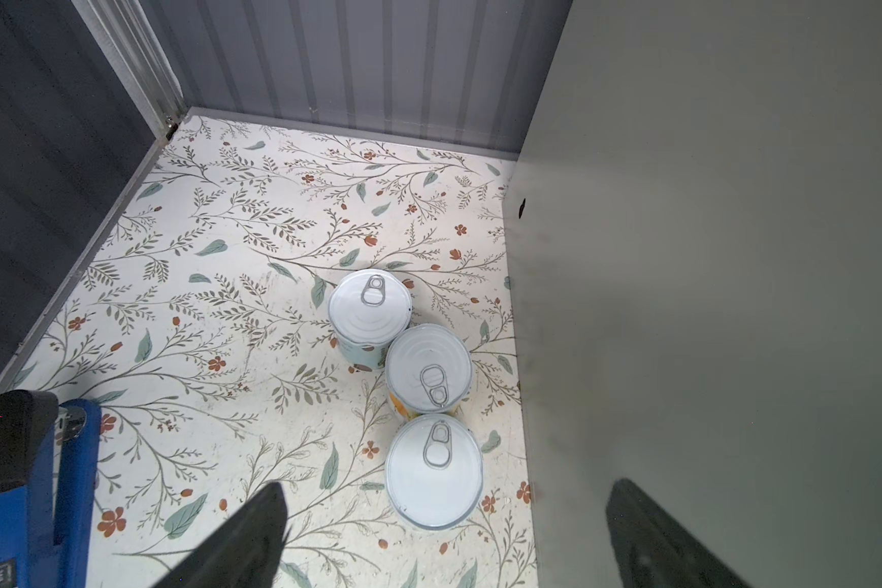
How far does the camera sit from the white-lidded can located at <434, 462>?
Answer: About 25.6 centimetres.
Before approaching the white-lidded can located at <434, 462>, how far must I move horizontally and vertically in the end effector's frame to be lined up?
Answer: Left: 0.7 centimetres, down: 12.5 centimetres.
